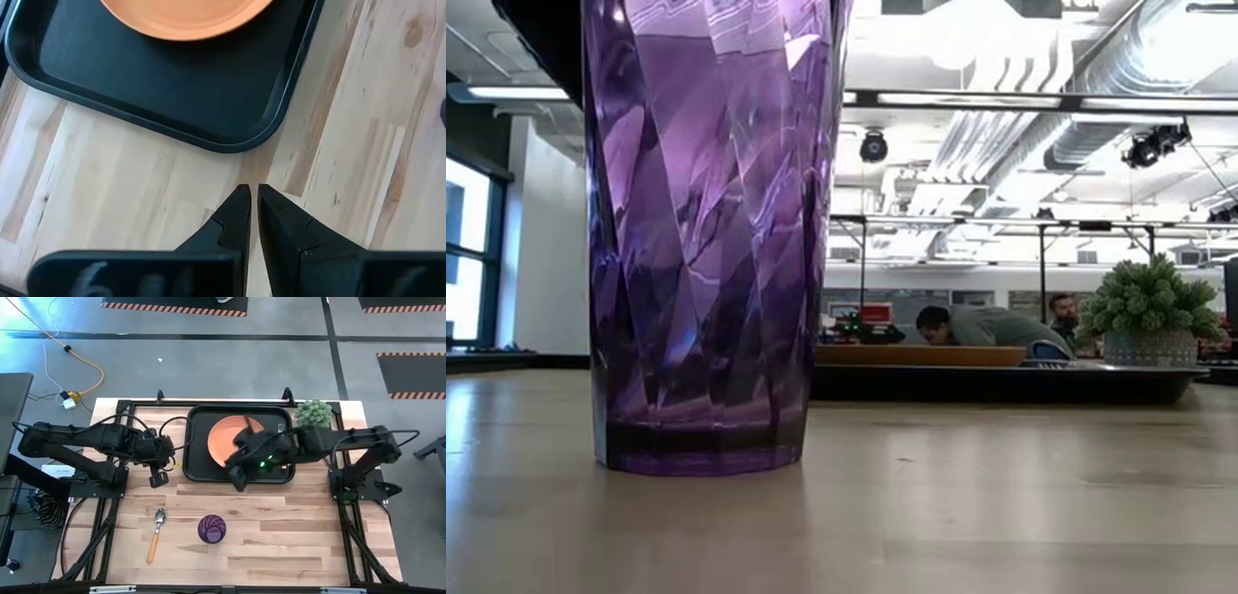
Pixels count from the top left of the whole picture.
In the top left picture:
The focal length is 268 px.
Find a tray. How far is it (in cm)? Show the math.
Location: (212, 115)
Opposite edges: (18, 76), (297, 76)
Apparent size = 297 - 18 = 279 px
Actual size ≈ 33.3 cm
Distance from the camera = focal length · actual size / apparent size = 268 · 33.3 / 279 = 32.0 cm
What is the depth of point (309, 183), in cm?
30.7
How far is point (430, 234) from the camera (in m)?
0.293
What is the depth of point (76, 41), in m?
0.341
